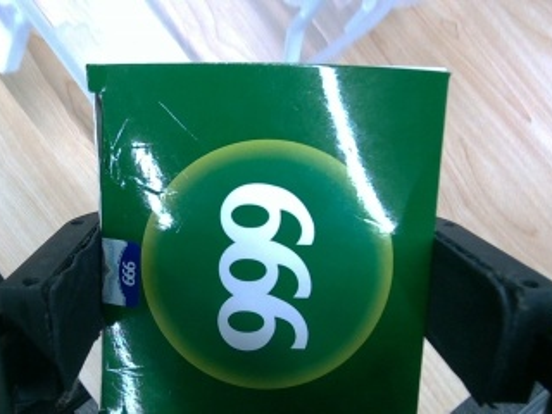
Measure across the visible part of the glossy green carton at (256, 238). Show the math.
Actual span ~ 6.7 cm
Endpoints: (119, 238), (432, 238)
Apparent span = 432 - 119 = 313 px
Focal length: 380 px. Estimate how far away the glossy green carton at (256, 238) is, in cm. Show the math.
Distance = focal length * actual span / apparent span = 380 * 6.7 / 313 = 8.1 cm
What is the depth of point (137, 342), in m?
0.08
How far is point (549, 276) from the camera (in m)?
0.30
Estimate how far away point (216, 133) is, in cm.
7.8
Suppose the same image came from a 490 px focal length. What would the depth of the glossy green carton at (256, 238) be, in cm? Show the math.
Distance = focal length * actual span / apparent span = 490 * 6.7 / 313 = 10.5 cm
